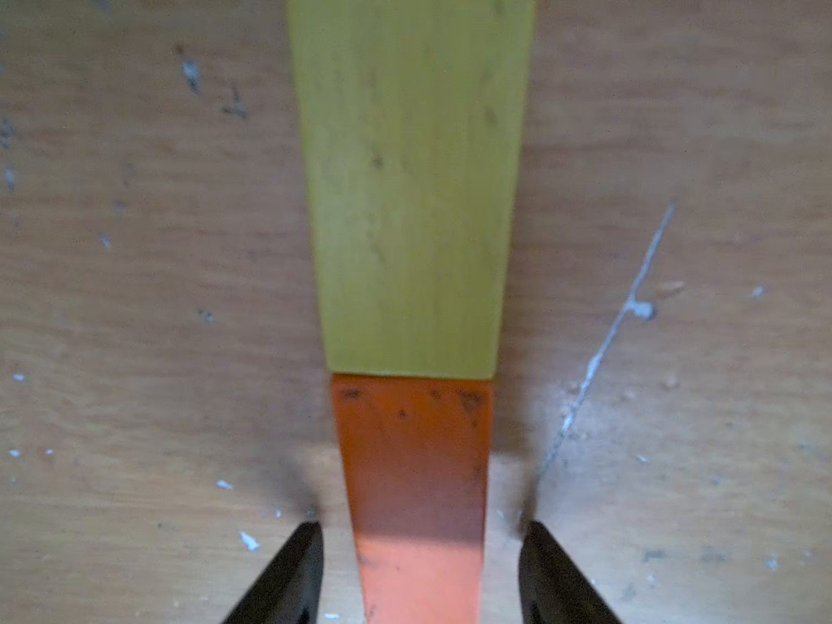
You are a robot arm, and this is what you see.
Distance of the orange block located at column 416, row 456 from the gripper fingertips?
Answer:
1.4in
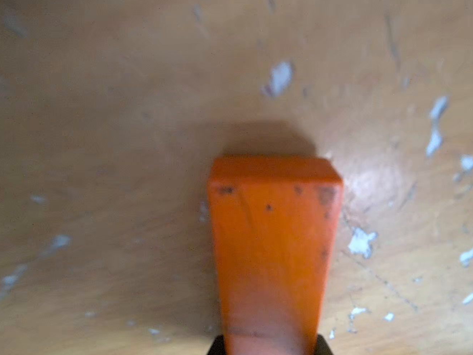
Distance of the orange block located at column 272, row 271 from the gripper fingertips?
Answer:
1.9in
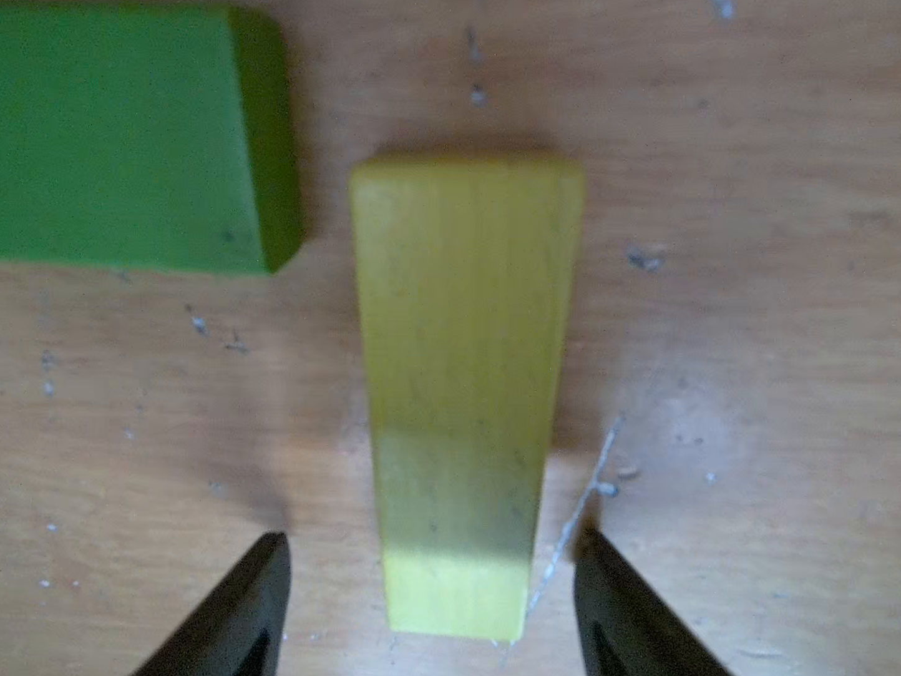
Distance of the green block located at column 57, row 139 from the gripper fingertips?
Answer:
3.7in
